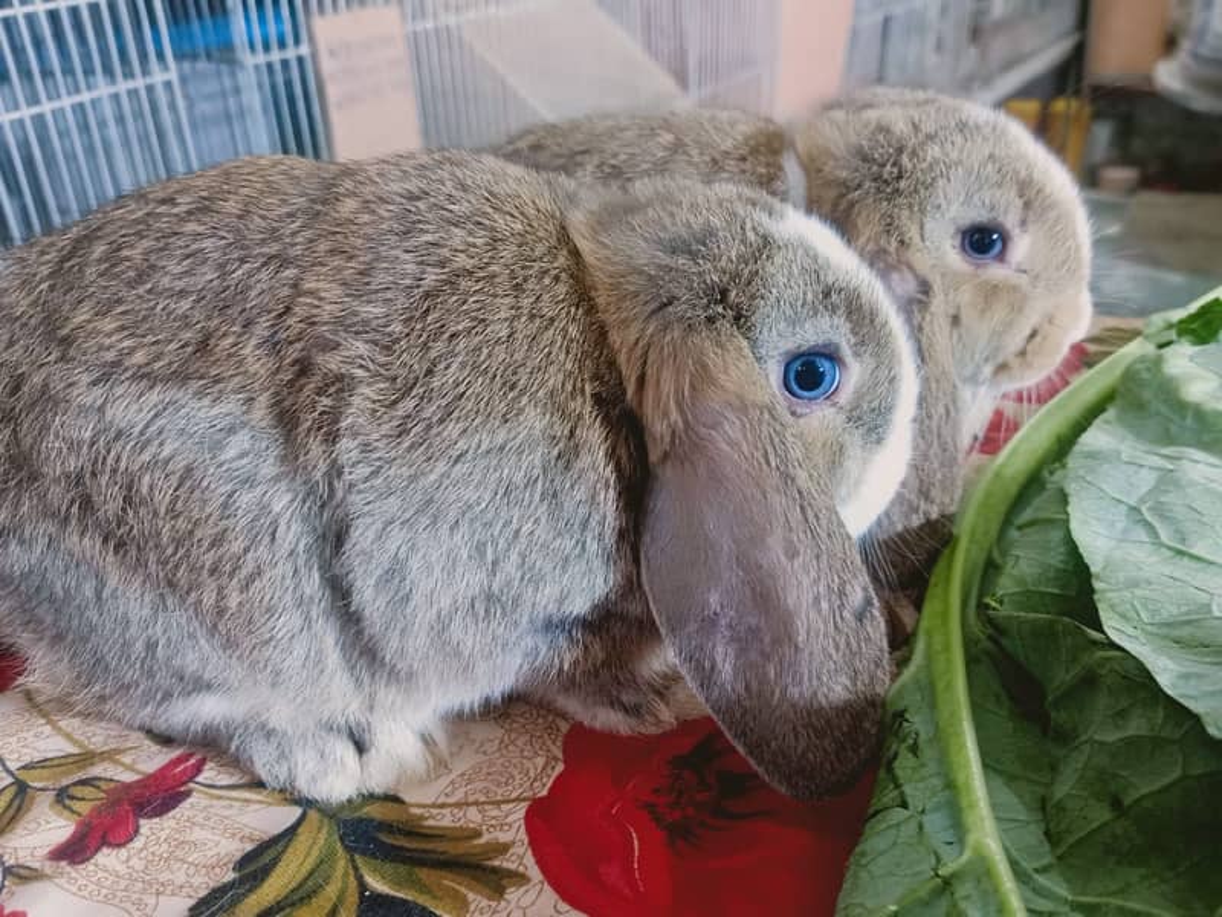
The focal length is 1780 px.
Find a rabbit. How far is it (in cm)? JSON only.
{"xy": [912, 230], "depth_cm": 47.0}
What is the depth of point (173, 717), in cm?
41.3
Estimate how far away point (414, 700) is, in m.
0.41
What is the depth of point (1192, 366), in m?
0.43
